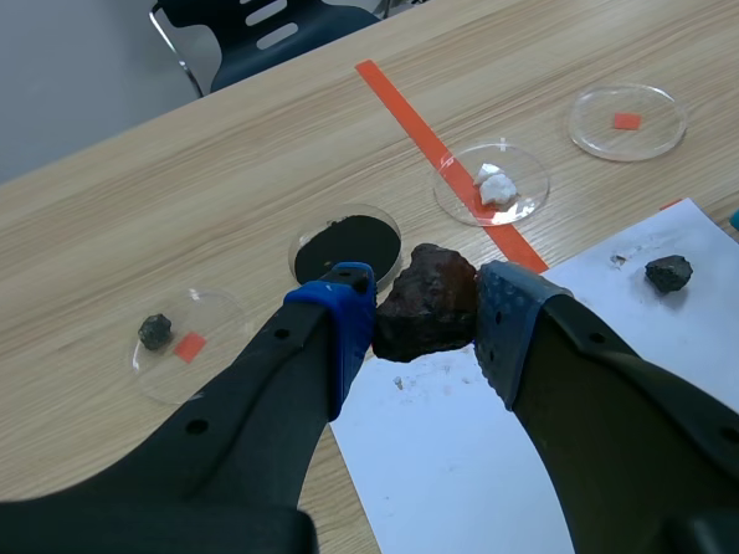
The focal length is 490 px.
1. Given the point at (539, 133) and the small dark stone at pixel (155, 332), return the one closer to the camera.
The small dark stone at pixel (155, 332), by the look of it.
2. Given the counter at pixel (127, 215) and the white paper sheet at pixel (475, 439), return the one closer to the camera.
The white paper sheet, by the look of it.
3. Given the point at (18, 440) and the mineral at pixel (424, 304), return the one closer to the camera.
The mineral at pixel (424, 304), by the look of it.
